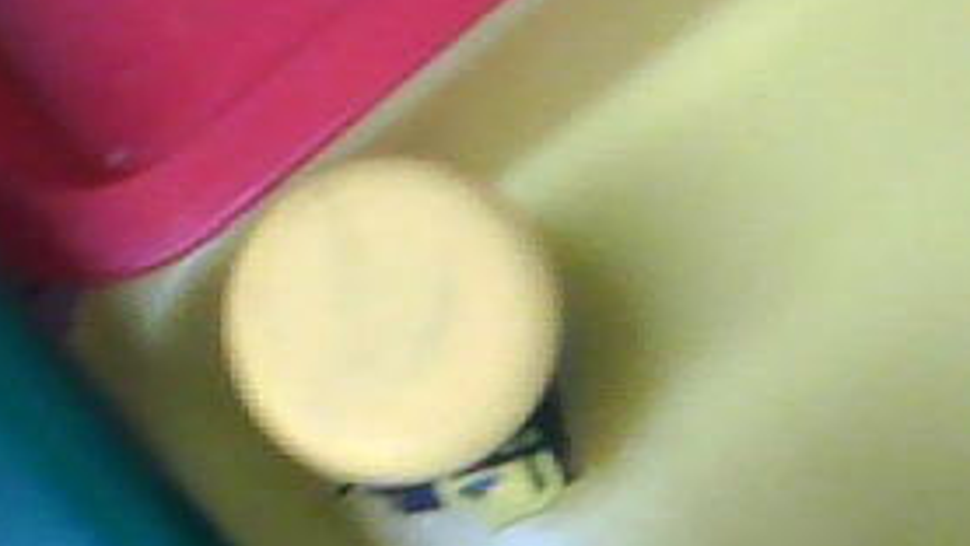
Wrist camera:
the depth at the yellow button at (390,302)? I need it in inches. 7.6 inches
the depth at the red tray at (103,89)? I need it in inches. 11.0 inches
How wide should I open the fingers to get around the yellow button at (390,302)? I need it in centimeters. 3.8 centimeters
